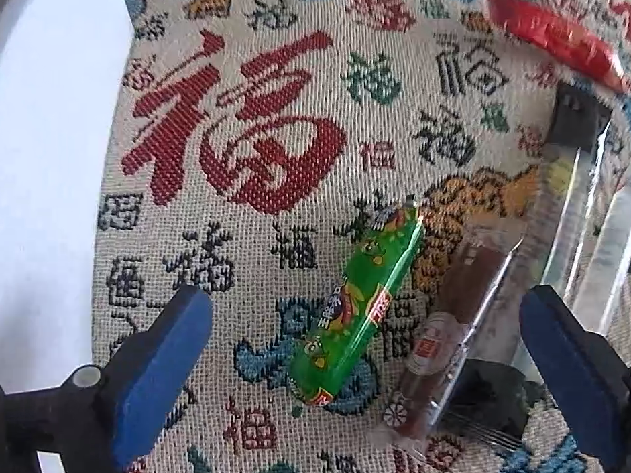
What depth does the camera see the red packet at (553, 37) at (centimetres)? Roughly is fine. 24 cm
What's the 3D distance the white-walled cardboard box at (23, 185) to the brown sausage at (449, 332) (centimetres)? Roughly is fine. 17 cm
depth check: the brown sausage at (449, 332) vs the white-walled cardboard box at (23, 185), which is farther the brown sausage
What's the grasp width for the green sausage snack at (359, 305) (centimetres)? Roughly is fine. 2 cm
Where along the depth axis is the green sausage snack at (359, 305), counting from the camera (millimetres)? 152 mm
